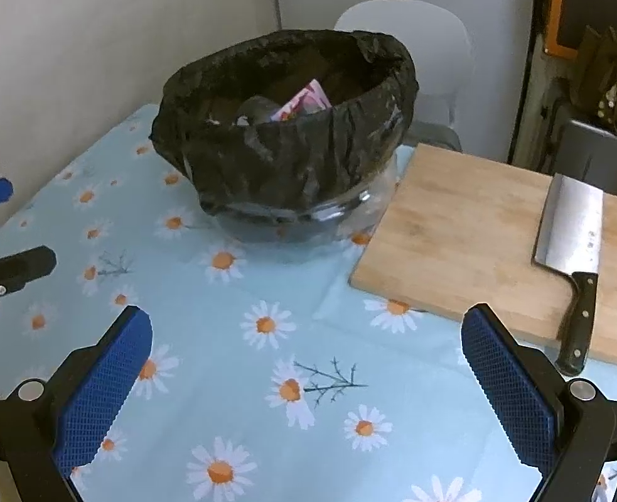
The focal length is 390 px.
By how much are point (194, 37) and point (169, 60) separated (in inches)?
4.19

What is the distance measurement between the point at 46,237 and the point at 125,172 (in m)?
0.176

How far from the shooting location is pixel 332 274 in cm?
41.8

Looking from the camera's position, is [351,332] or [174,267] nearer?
[351,332]

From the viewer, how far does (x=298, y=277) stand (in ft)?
1.377

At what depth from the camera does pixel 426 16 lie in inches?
34.57

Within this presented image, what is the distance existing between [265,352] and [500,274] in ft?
0.817

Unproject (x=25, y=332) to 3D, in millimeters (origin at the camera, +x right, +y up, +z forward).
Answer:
(-360, -119, 393)

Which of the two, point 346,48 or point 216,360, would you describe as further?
point 346,48

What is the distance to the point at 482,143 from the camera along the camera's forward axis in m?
1.428

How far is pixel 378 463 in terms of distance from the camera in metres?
0.283

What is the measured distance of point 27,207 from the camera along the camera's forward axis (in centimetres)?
56.5

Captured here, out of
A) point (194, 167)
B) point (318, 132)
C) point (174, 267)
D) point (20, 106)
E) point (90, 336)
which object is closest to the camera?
point (318, 132)

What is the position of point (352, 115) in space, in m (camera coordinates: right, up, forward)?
(0.035, 0.105, 0.289)

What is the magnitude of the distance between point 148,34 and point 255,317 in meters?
0.722

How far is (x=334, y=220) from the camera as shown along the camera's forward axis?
38.3 cm

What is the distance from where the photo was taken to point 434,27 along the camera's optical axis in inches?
34.76

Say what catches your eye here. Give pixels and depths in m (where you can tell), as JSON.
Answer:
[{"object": "rectangular wooden cutting board", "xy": [479, 241], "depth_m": 0.399}, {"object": "broad steel cleaver", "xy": [569, 248], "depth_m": 0.362}, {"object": "round glass bowl", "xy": [353, 211]}]
